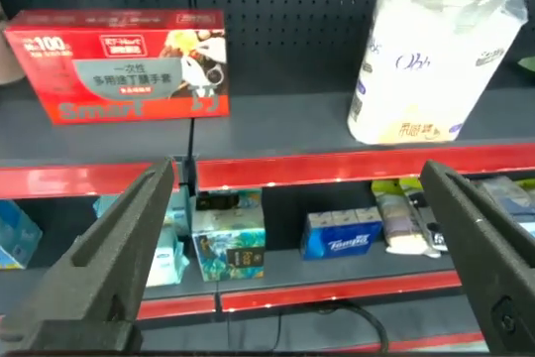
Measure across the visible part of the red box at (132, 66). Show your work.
Actual span ≈ 23.8 cm
Endpoints: (23, 66), (226, 66)
Apparent span = 226 − 23 = 203 px
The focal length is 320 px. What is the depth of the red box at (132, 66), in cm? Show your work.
Distance = focal length × actual span / apparent span = 320 × 23.8 / 203 = 37.5 cm
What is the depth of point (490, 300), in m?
0.087
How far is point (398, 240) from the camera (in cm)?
78.1
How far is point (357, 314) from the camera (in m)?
1.080
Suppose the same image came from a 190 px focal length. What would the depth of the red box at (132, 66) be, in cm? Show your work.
Distance = focal length × actual span / apparent span = 190 × 23.8 / 203 = 22.3 cm
